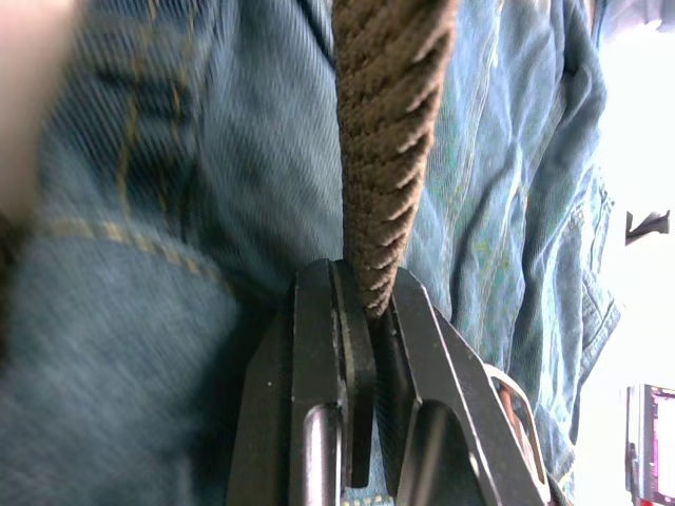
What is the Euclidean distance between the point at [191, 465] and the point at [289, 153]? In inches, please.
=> Looks like 2.5 in.
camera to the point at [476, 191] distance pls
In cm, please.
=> 17.5 cm from the camera.
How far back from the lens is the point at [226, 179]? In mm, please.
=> It's roughly 82 mm from the lens.
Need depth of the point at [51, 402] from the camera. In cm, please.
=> 5.7 cm or so.
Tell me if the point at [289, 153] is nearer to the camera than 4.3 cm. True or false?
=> False
